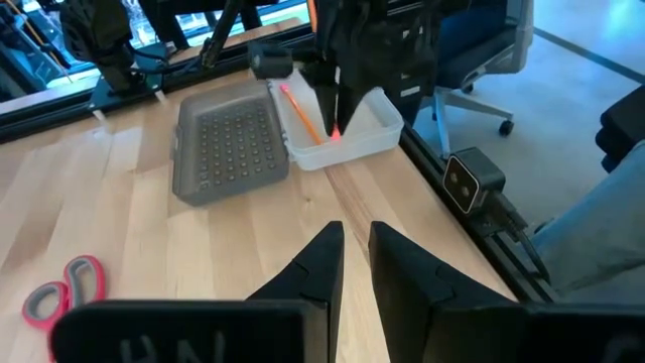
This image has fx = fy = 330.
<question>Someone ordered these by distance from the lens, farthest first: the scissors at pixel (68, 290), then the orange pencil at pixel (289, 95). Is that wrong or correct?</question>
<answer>Wrong</answer>
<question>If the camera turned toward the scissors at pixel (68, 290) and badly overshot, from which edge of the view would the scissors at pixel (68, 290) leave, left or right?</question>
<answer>Right</answer>
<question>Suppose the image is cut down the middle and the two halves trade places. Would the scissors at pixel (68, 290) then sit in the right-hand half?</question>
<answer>Yes</answer>
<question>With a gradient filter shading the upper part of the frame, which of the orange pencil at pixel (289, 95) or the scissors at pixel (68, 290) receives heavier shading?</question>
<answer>The orange pencil</answer>
